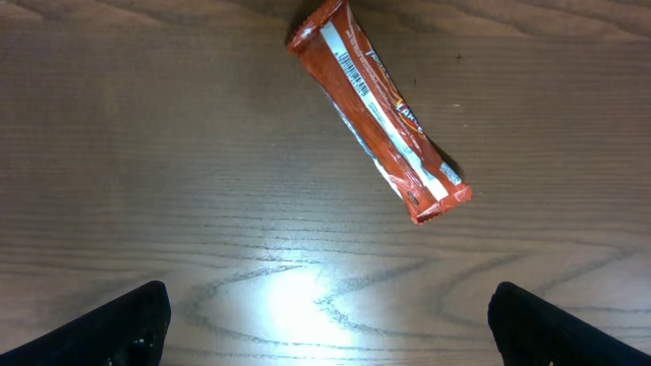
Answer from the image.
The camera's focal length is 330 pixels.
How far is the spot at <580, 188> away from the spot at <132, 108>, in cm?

36.6 cm

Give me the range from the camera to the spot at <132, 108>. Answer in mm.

230 mm

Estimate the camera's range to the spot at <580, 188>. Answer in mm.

286 mm

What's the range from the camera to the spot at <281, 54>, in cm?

23.5 cm

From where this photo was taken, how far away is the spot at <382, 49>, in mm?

243 mm

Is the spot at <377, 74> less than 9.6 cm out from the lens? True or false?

false

